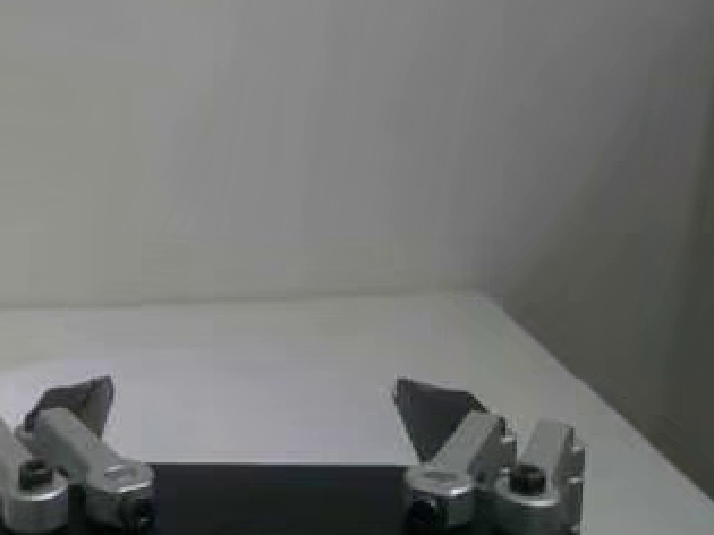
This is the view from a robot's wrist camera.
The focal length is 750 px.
How far back is pixel x=62, y=338 relative to pixel x=631, y=481, as seen by the camera, in metres? Return JSON.
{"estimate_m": 0.167}
Could you estimate how far pixel x=465, y=386 is from the camera, in metres? Return JSON.
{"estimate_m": 0.494}
What is the distance between the camera and pixel x=327, y=105, in metres? Return JSON.
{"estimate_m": 0.626}
depth of pixel x=363, y=379
(in metres) Return JSON.
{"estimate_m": 0.496}
Is pixel x=472, y=289 less than 1m from the camera? Return JSON.
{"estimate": true}
